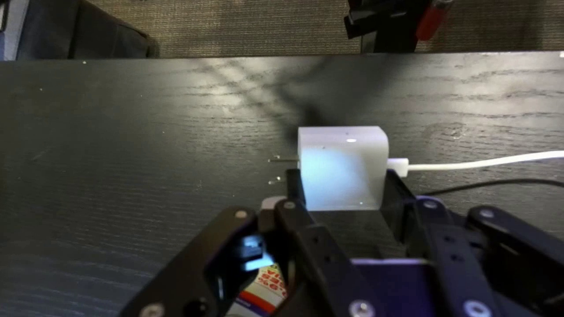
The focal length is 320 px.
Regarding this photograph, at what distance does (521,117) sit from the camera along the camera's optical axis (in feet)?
0.730

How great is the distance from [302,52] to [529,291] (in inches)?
40.24

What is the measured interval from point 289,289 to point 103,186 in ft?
0.864

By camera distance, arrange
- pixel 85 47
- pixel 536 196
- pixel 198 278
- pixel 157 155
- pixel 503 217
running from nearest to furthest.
pixel 198 278 → pixel 503 217 → pixel 536 196 → pixel 157 155 → pixel 85 47

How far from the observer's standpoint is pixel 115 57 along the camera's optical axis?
41.39 inches

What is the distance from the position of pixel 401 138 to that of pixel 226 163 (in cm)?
14.3

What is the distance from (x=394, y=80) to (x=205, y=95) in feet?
0.520

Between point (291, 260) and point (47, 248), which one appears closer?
point (291, 260)

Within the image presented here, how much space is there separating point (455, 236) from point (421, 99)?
0.165 m

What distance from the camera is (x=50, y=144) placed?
1.074 feet

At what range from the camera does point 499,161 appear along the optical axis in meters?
0.223

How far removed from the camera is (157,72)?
302 millimetres

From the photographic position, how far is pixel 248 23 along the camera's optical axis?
3.621 feet

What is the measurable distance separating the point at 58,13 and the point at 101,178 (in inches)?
31.79

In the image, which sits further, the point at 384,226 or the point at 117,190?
the point at 117,190

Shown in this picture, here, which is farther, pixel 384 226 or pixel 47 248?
pixel 47 248

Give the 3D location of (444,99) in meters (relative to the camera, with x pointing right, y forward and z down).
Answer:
(0.117, 0.236, -0.044)

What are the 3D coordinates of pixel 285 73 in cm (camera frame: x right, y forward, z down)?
(0.2, 26.9, -7.2)

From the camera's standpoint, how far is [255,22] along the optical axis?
109.7cm

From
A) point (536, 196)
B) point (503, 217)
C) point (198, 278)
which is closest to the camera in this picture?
point (198, 278)

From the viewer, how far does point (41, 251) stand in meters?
0.318

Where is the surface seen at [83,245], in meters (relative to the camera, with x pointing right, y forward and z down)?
(-0.190, 0.307, 0.081)

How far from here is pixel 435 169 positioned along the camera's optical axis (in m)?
0.232
